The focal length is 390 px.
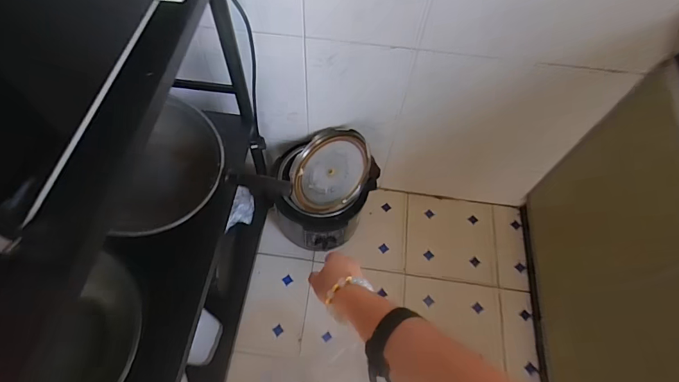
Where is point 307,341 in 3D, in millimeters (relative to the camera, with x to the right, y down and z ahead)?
(-95, 442, 1139)

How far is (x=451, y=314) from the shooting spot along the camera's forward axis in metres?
1.232

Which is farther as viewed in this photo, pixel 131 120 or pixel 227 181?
pixel 227 181

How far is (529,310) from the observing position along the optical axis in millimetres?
1243

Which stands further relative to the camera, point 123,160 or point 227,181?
point 227,181

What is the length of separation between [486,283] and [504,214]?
25.8 centimetres

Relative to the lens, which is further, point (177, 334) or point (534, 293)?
point (534, 293)

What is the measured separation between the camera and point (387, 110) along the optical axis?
1.061 m

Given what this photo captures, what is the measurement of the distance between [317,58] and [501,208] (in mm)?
859

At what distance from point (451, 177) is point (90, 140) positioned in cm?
114.0

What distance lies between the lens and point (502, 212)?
1381 millimetres

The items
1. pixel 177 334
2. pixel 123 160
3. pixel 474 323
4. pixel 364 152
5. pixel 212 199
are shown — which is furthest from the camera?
pixel 474 323

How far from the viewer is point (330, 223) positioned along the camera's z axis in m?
1.094

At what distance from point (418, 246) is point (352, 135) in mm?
487

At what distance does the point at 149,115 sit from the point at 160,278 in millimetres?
325

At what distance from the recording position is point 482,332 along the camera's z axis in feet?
3.968

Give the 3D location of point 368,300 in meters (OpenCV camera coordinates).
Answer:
(0.031, 0.117, 0.417)

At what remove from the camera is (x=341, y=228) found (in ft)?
3.651

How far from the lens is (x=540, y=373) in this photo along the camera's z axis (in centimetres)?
115.3

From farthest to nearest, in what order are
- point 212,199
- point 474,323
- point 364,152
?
point 474,323 → point 364,152 → point 212,199

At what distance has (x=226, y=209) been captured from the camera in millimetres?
806

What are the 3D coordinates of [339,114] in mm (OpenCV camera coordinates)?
(-1, -218, 1102)

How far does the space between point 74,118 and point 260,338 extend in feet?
2.980
